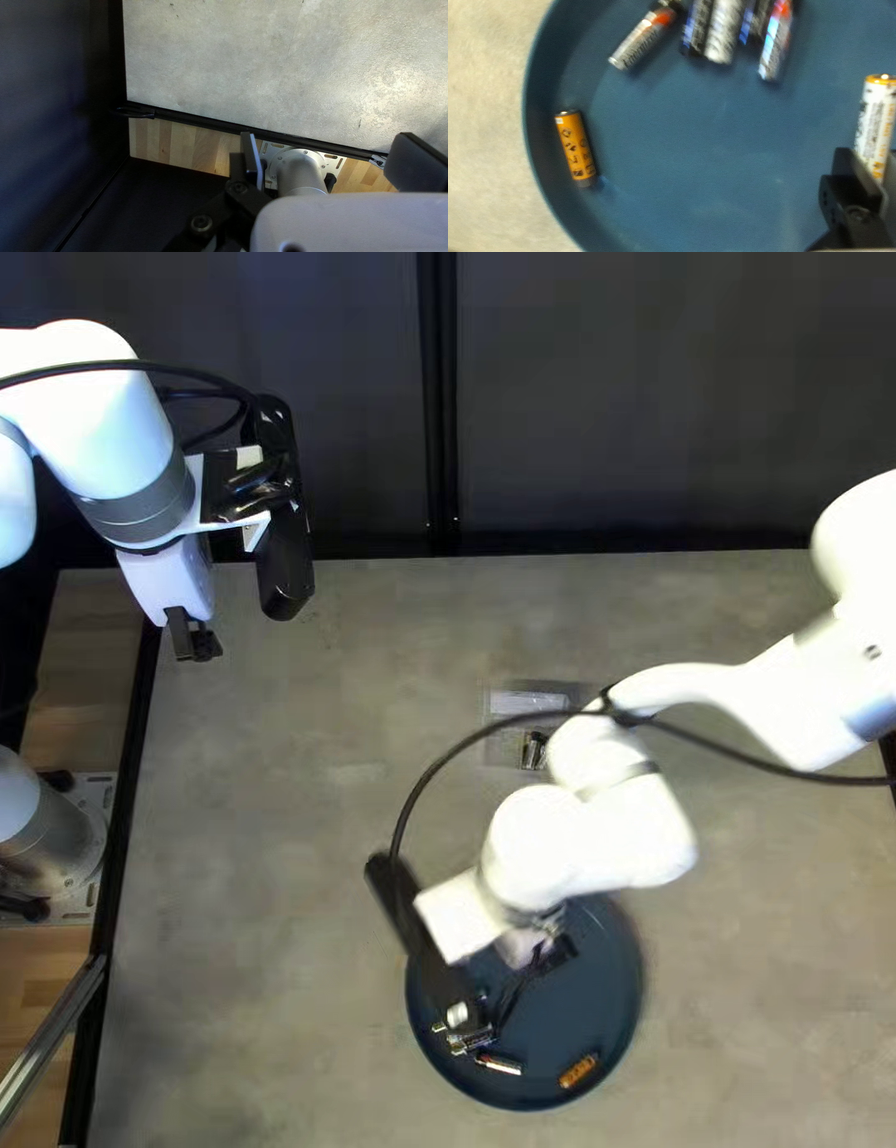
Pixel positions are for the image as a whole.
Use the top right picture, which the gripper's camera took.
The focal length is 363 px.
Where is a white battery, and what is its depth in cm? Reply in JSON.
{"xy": [878, 120], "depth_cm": 13.5}
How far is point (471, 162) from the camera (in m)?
0.24
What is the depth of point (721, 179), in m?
0.24
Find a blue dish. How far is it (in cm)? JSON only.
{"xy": [696, 172], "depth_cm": 23.8}
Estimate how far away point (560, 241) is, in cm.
26.4
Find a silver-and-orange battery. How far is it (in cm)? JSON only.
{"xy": [642, 37], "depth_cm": 19.4}
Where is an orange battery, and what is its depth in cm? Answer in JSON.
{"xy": [575, 148], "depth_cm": 21.9}
